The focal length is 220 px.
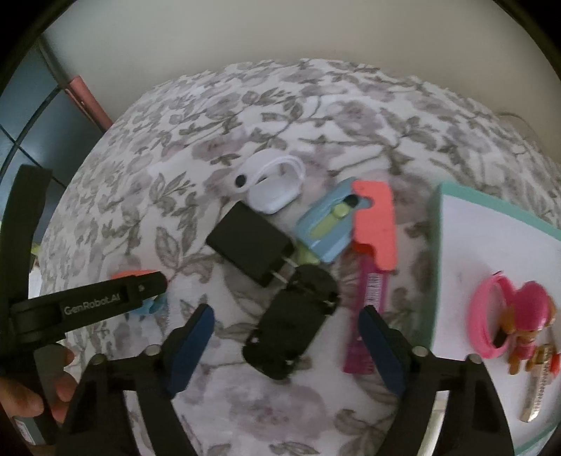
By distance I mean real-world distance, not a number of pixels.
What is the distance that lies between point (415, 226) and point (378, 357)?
0.381 ft

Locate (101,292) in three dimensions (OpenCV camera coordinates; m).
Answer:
(-0.101, 0.025, 0.085)

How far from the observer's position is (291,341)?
11.7 cm

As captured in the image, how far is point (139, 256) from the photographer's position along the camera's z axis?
0.195m

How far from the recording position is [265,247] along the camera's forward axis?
141mm

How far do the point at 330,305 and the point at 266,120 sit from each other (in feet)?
0.741

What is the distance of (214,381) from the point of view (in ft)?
0.448

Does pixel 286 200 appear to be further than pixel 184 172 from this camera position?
No

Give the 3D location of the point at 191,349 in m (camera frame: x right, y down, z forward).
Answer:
(-0.039, 0.043, 0.078)

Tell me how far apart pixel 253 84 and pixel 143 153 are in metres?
0.219

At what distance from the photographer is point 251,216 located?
0.150m

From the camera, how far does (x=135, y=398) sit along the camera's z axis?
13.7cm

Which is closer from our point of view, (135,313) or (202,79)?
(135,313)

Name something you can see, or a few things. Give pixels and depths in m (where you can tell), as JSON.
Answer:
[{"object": "plain cream wall", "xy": [280, 32]}, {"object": "black toy car", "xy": [290, 322], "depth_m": 0.121}]

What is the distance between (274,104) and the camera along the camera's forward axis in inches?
9.67

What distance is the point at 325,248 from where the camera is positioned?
143 millimetres

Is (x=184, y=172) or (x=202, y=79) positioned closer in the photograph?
(x=184, y=172)

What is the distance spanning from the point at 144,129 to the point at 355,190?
435 mm
